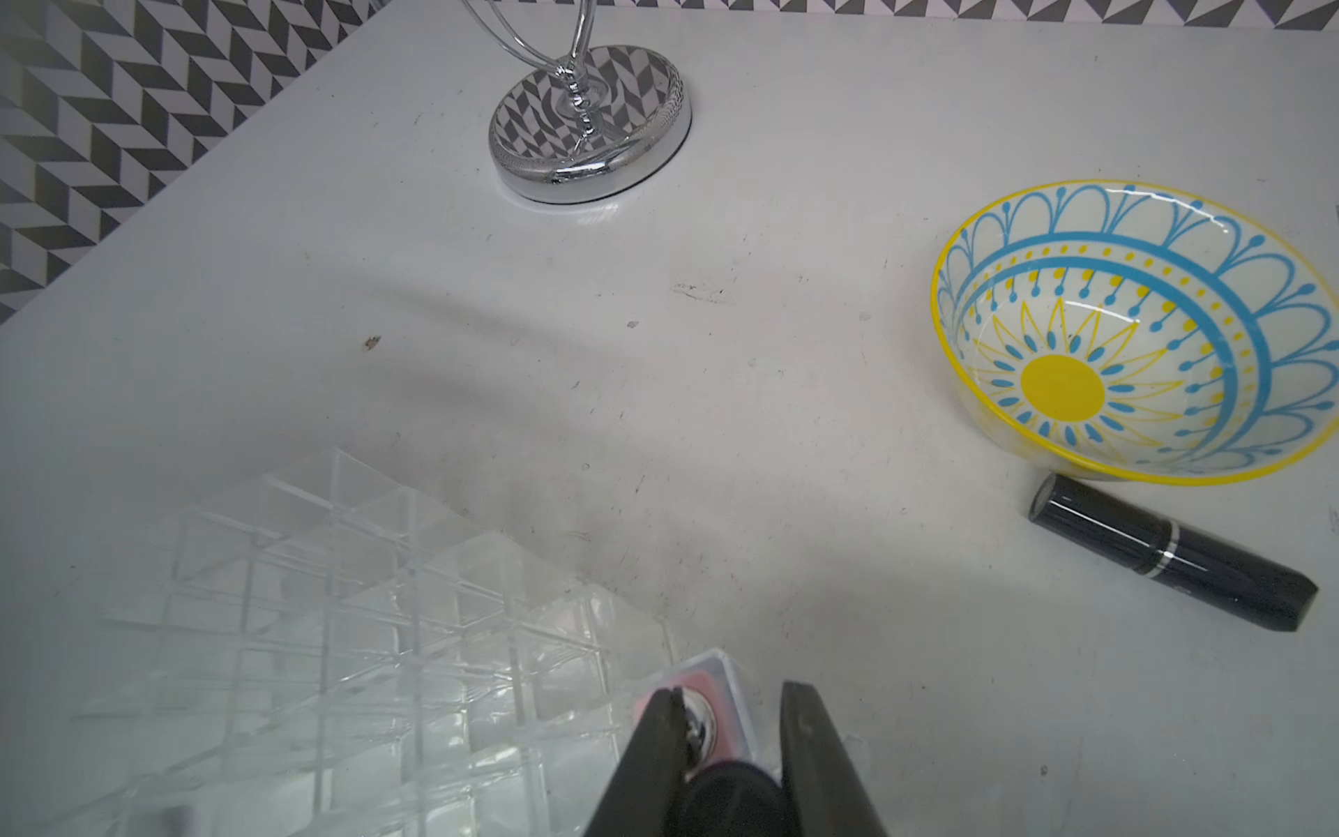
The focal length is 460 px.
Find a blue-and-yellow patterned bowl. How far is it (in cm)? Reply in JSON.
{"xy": [1129, 238], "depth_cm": 18.2}
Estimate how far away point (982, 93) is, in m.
0.304
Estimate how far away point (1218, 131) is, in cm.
26.3
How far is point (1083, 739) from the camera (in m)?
0.152
